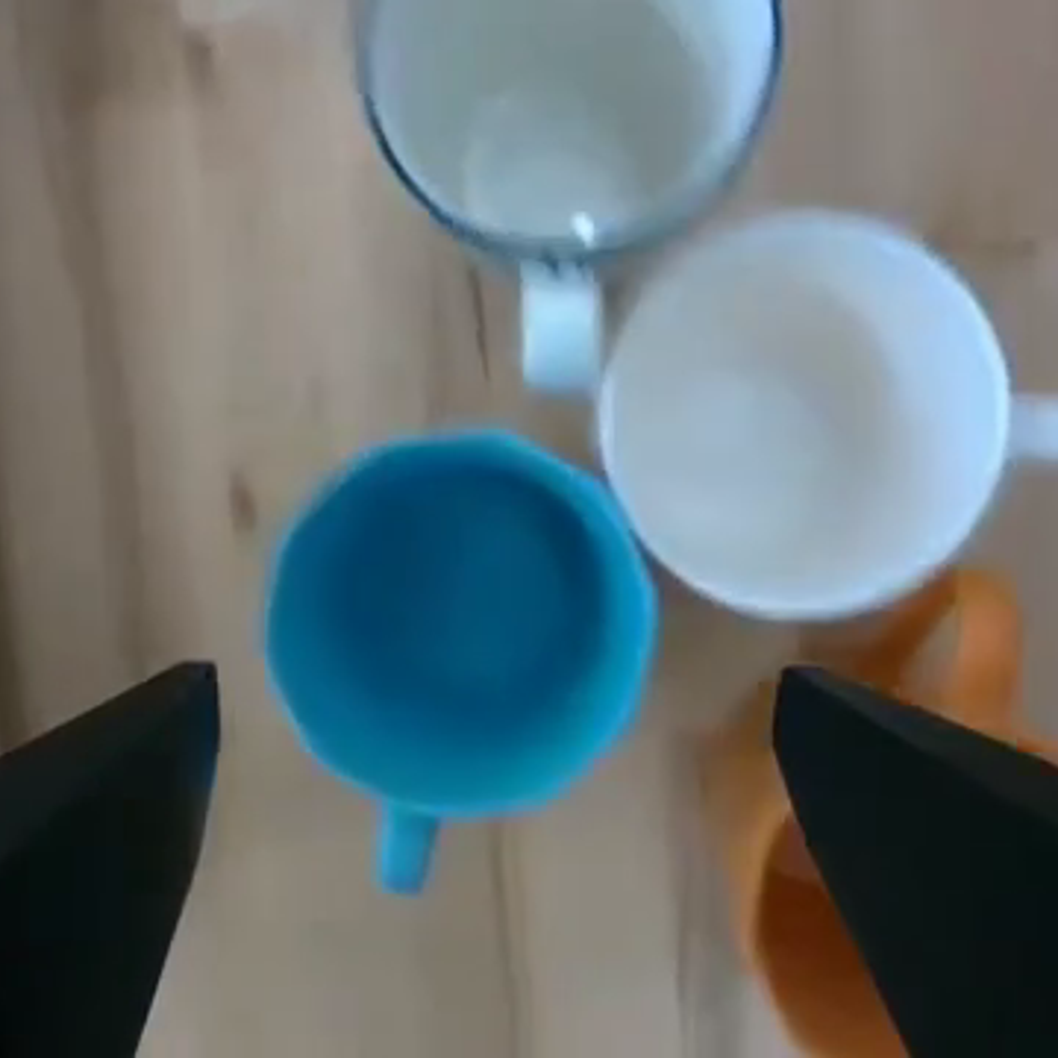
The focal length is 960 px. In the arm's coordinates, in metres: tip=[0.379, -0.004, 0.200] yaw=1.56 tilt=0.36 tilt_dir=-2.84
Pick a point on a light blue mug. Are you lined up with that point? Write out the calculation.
Light blue mug: at (459, 618)
Spot straight below the gripper: (519, 595)
Offset right in the picture: about -0.019 m
Offset up in the picture: about -0.007 m
Picture right, in the arm's axes = (cos(yaw), sin(yaw)) = (cos(1.56), sin(1.56)) = (0.011, 1.000)
Picture up, in the arm's axes = (-sin(yaw), cos(yaw)) = (-1.000, 0.011)
Move = offset right * picture right + offset up * picture up = -0.019 * (0.011, 1.000) + (-0.007) * (-1.000, 0.011) = (0.007, -0.019) m
Goal = tip + move = (0.379, -0.004) + (0.007, -0.019) = (0.386, -0.023) m
Length of the move = sqrt(0.007^2 + (-0.019)^2) = 0.02025 m
Lined up (within 0.02 m)? 0.02025 >= 0.02, so no
